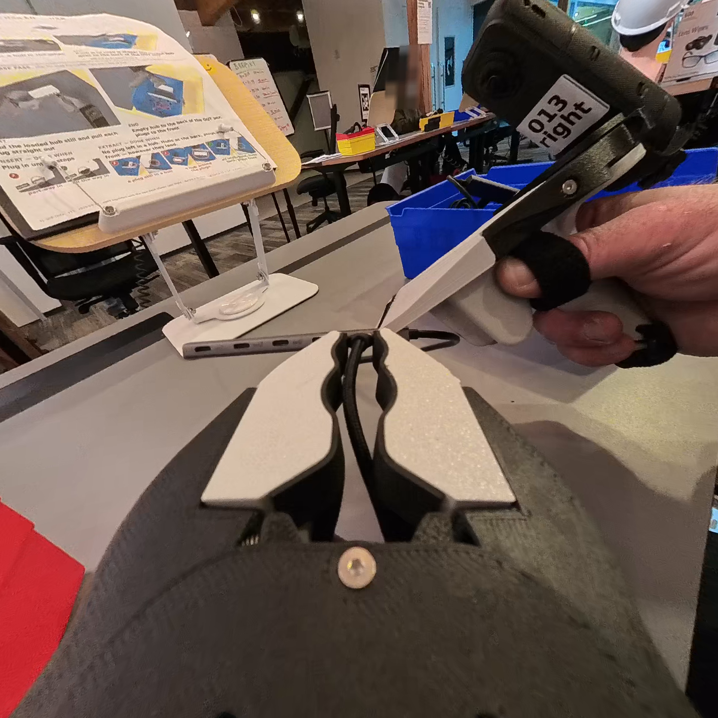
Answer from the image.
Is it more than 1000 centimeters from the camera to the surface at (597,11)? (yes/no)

no

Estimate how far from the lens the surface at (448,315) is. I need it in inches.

Estimated at 7.1 inches.

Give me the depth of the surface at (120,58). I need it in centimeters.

I'd say 38.6 centimeters.

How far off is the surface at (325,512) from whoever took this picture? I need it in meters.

0.199 meters from the camera.

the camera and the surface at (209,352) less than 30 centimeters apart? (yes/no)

yes

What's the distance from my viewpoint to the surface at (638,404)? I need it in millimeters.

It's 217 millimeters away.

